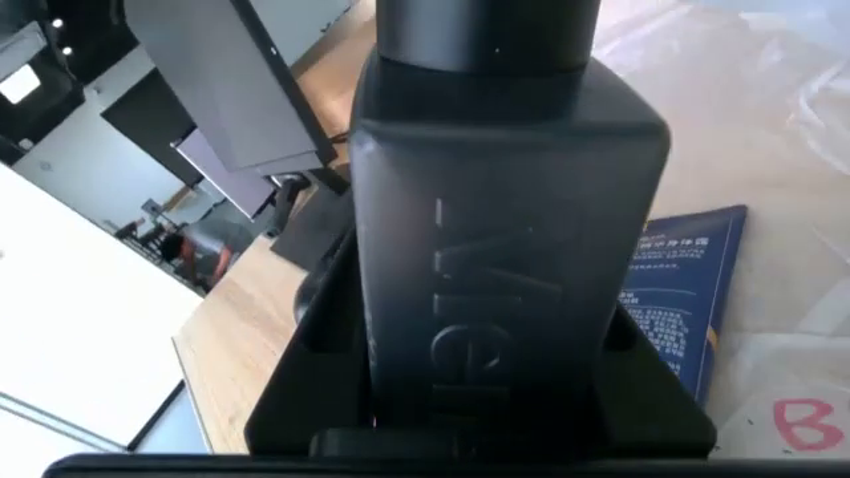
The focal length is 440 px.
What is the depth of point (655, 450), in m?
0.065
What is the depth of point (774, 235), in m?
0.213
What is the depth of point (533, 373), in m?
0.069
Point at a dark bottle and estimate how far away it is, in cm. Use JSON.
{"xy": [509, 140], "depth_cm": 4.9}
